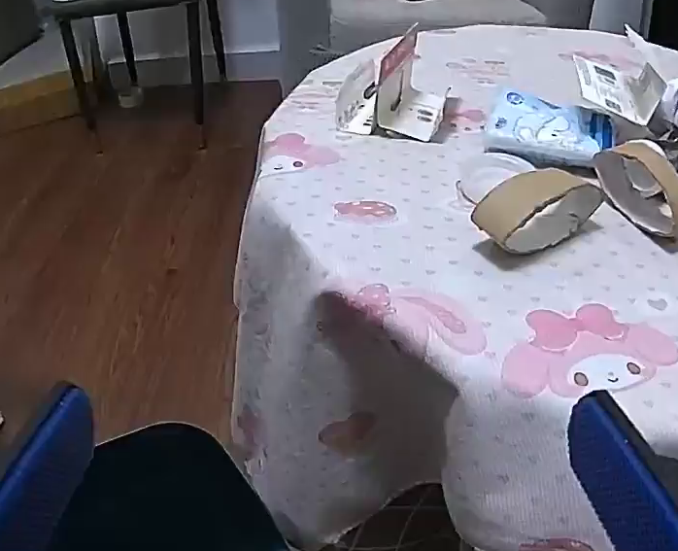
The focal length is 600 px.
**Question:** What's the camera's distance to the point at 650,221?
**Answer:** 10.6 inches

**Question:** how far behind the point at 661,148, depth-wise, is the point at 102,61?
**Answer:** 59.5 inches

**Question:** Check whether the distance from the camera to the point at 336,341 is below 20 inches. (Y/N)
**Answer:** Y

**Question:** What is the depth value of the point at 505,62?
**Answer:** 17.8 inches

**Question:** How far does the point at 491,428 lie from the point of view of this shot?
**Answer:** 8.0 inches

**Question:** depth from camera for the point at 245,54
**Answer:** 70.3 inches

**Question:** How far off is the point at 102,61 from the point at 650,221?
**Answer:** 75.6 inches

